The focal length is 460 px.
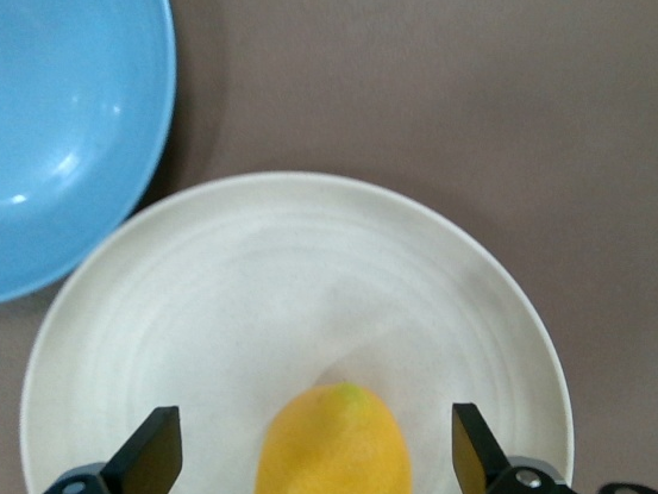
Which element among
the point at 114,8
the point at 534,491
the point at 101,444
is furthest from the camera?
the point at 101,444

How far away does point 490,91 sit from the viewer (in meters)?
0.20

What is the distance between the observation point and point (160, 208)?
0.576 feet

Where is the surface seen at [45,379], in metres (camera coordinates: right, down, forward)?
(-0.114, 0.053, 0.189)

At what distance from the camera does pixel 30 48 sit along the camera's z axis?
189 millimetres

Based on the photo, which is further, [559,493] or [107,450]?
[107,450]

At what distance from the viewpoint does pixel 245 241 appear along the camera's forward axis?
196mm

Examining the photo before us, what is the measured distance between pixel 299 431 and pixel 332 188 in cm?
9.1

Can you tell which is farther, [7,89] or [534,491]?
[7,89]

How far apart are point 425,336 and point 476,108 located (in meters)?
0.10

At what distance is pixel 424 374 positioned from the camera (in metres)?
0.20

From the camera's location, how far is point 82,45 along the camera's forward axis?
0.616ft

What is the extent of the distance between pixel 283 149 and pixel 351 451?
122 millimetres

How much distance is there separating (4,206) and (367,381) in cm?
17.1

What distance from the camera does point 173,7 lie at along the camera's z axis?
19.1cm

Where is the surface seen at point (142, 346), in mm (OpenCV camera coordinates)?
(-82, 44, 204)

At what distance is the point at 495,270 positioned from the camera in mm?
176

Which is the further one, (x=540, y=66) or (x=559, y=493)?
(x=540, y=66)

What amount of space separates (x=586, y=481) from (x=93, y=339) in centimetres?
23.4

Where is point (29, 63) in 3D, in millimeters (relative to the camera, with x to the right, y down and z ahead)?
(-122, -75, 190)

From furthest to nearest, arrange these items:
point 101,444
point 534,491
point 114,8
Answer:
point 101,444 > point 114,8 > point 534,491

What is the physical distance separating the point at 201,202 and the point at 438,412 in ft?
0.44

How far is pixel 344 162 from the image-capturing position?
7.84 inches
